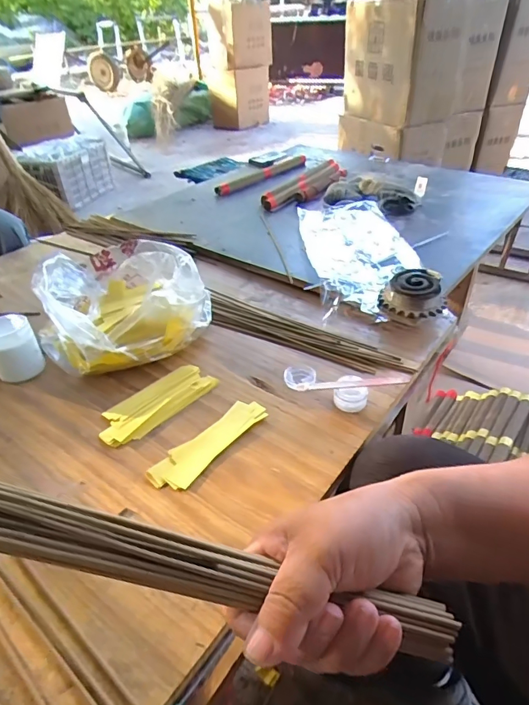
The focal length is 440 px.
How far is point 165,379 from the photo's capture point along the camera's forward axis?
52.9cm

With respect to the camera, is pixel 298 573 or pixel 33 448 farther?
pixel 33 448

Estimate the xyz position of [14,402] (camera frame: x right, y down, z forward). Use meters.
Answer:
(-0.291, 0.058, 0.513)

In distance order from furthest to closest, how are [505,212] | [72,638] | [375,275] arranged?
1. [505,212]
2. [375,275]
3. [72,638]

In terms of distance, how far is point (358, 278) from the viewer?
25.33 inches

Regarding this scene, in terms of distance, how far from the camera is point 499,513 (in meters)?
0.247

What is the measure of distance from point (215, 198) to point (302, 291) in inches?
17.14

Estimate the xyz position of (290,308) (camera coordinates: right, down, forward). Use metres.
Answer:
(0.038, -0.065, 0.652)

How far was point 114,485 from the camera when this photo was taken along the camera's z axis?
0.419 meters

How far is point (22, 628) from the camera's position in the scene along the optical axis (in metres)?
0.322

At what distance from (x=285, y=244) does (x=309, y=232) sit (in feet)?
0.171

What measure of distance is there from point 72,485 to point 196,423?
13.2 centimetres

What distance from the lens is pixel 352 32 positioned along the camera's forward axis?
1919 mm

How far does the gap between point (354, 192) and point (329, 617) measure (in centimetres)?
86.1

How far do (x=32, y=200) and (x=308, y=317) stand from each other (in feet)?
5.766

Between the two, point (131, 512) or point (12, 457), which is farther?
point (12, 457)

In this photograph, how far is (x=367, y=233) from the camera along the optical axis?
0.777m

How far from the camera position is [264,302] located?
66.9 centimetres

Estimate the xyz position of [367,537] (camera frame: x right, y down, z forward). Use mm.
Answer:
(50, 90, 216)

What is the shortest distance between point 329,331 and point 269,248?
0.858ft

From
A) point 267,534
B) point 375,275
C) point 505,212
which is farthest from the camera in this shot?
point 505,212

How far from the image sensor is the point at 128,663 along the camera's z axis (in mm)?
302

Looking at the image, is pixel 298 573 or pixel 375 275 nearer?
pixel 298 573
